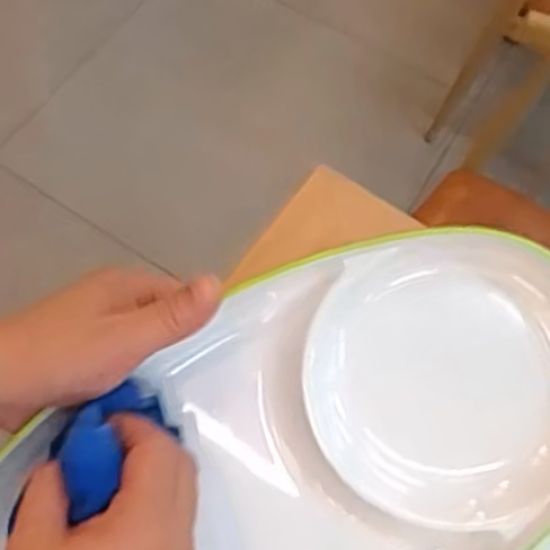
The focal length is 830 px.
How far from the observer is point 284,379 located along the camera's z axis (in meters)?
0.47

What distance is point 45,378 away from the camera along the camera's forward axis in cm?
39.8

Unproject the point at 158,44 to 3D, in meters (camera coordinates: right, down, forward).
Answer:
(-0.257, -0.511, 1.786)

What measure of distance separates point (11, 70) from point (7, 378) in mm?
1468

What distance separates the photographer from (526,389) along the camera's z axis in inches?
17.79

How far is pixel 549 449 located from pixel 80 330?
24.0 centimetres

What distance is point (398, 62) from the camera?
2127mm

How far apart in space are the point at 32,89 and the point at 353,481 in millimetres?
1469

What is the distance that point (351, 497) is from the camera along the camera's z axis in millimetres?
479

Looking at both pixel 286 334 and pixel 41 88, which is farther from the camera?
pixel 41 88

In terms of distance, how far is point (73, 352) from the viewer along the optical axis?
1.312ft

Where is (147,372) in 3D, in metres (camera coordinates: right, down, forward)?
(-0.068, 0.051, 0.436)

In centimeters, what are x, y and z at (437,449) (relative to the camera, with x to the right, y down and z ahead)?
(8.0, 8.7, 45.8)

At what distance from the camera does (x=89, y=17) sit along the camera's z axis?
1767mm

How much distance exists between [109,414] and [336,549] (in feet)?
0.49

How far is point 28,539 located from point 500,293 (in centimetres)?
25.6

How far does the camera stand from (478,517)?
1.493 ft

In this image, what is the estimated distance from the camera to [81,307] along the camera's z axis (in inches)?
16.15

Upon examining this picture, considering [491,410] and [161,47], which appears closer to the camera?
[491,410]

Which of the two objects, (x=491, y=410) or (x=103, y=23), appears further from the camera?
(x=103, y=23)

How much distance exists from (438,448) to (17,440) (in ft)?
0.71
